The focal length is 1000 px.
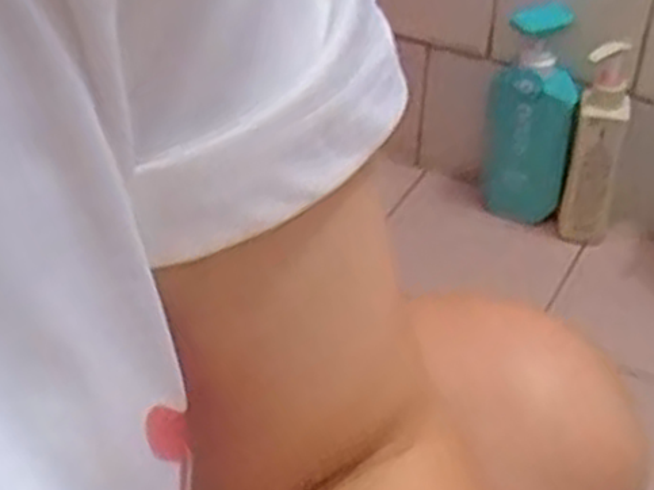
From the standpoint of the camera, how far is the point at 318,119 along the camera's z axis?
0.23 m

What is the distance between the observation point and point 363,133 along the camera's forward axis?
0.805 feet

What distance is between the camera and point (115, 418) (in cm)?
20.8

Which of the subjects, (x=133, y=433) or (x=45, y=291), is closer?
(x=45, y=291)

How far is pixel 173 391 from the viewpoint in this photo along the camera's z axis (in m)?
0.23

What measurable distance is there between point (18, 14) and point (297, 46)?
0.221 ft

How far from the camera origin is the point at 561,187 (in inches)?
37.13

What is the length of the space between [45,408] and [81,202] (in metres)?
0.04

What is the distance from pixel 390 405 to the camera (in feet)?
0.94

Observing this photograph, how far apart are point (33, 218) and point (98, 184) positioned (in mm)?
15

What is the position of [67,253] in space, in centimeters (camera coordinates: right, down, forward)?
(-4.9, 0.2, 19.4)

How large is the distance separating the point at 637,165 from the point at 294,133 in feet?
2.62

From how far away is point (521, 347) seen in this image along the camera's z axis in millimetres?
359

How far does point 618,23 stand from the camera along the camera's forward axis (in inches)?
34.09

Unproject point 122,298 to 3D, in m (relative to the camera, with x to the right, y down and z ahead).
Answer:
(-0.042, 0.011, 0.209)

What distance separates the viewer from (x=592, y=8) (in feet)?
2.85

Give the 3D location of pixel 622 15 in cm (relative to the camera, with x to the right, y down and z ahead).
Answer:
(25.5, -19.7, 86.1)

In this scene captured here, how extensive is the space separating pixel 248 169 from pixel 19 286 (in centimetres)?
5.9
